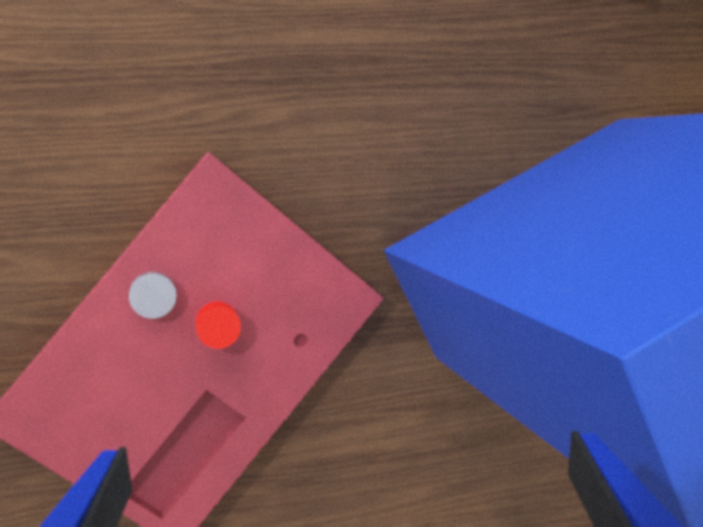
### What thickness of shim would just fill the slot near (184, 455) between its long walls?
2.8 cm

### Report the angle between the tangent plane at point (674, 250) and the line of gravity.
0°

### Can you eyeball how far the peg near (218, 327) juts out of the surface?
1.2 cm

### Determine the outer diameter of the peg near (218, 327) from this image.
2.2 cm

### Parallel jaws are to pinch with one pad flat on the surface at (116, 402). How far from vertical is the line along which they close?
0°

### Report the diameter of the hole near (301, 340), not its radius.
0.8 cm

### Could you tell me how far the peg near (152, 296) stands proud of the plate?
0.7 cm

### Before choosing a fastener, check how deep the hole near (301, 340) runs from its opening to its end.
0.3 cm

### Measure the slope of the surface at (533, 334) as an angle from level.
90°

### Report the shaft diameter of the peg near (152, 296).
2.3 cm

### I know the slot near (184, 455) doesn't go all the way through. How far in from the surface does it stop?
0.8 cm

